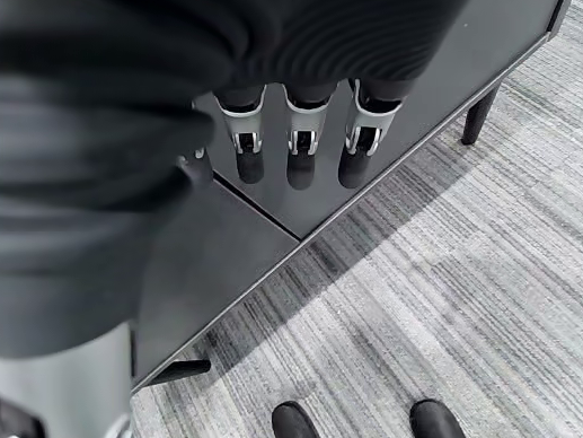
- For this image, determine the depth of pixel (x=539, y=198). I need it in inches. Reply in plain English.
- I'd estimate 23.5 inches.
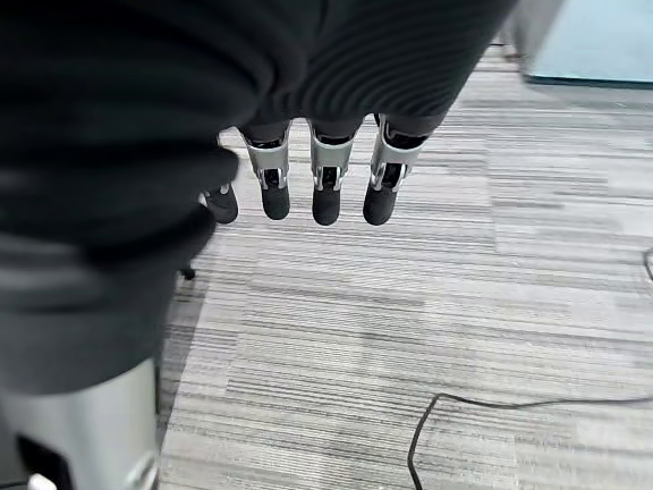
- For this image, determine the depth of pixel (x=141, y=430). I need it in inches. Reply in plain English.
- I'd estimate 2.8 inches.
